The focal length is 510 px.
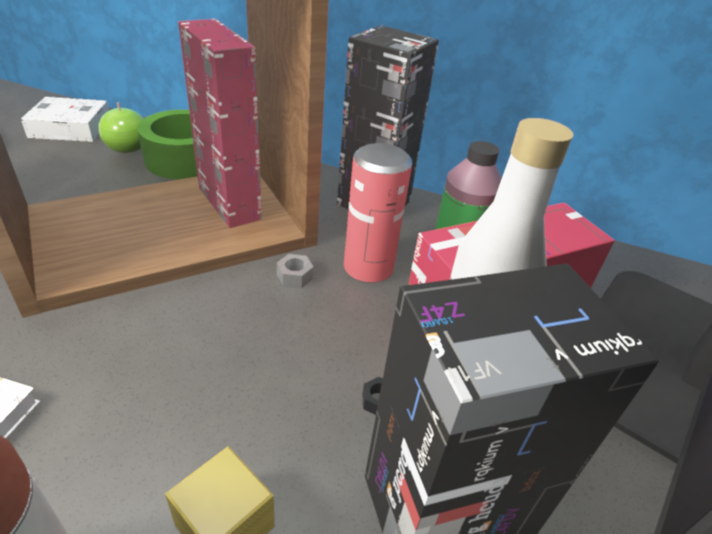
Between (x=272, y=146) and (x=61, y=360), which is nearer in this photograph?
(x=61, y=360)

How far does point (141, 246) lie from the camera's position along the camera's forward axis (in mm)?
518

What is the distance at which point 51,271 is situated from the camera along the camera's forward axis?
47.8 cm

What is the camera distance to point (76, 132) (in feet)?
2.280

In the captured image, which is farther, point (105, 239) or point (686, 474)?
point (105, 239)

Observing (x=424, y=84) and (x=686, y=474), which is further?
(x=424, y=84)

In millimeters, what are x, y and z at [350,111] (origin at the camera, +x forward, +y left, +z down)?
(554, 6, -168)

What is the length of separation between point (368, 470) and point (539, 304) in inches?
7.10

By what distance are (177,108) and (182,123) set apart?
24.0 cm

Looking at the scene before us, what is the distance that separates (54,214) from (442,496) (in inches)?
19.59

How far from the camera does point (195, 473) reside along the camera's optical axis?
0.309 m

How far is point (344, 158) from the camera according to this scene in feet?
1.938

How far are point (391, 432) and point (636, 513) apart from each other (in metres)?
0.207

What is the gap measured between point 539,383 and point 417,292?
68 millimetres

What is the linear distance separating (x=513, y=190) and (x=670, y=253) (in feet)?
1.863

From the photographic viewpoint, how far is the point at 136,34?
2.778 ft

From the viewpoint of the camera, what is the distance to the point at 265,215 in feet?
1.894

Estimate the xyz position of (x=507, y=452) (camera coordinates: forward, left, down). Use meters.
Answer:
(0.240, -0.071, 0.087)

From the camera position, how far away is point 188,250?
20.41 inches

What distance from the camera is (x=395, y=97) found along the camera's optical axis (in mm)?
516

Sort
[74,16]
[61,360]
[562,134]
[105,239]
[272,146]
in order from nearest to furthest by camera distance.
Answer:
[562,134]
[61,360]
[105,239]
[272,146]
[74,16]

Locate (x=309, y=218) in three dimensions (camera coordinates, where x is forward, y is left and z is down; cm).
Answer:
(53.9, 4.9, -5.1)

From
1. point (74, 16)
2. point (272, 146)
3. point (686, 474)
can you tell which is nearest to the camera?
point (686, 474)
